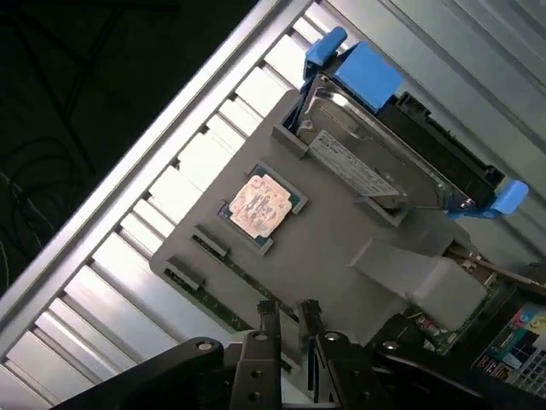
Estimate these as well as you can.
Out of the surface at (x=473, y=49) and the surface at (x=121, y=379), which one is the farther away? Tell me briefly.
The surface at (x=473, y=49) is further away.

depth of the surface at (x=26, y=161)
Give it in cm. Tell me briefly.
Close to 111.0 cm.

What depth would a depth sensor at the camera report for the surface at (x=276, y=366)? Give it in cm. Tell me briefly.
The depth is 8.9 cm.

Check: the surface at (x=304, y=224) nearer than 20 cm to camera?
no

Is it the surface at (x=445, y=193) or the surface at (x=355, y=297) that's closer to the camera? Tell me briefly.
The surface at (x=445, y=193) is closer.

